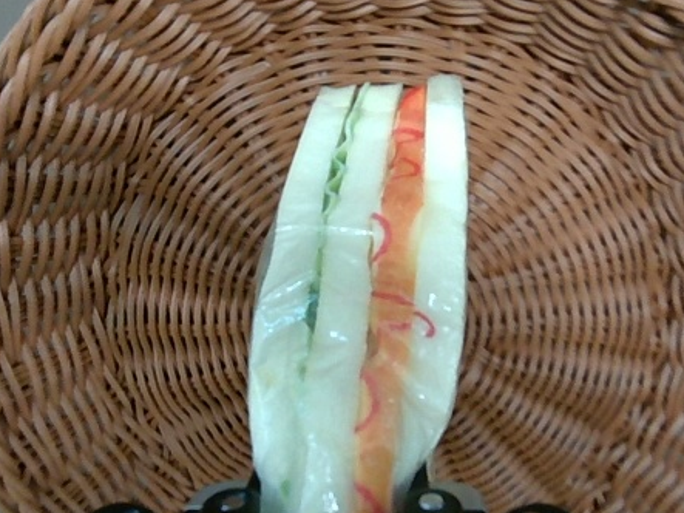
[request] How far off is the basket at (638, 195) from whoever took this picture in centimeters?
[reply] 21.6 centimeters
[request] Tell me the distance from the viewpoint to the sandwich at (360, 349). In centimeters, please.
[reply] 14.0 centimeters
[request] Find the real distance, not the image one, between the basket at (638, 195) and the sandwich at (360, 349). In centimeters, please.
[reply] 13.8 centimeters
[request] At what distance from the camera does the spot at pixel (541, 343) appear in centimeters?
[reply] 22.8 centimeters
[request] Tell me how far into the scene the spot at pixel (541, 50) sits, measured from the camera. In centimeters, please.
[reply] 20.7 centimeters
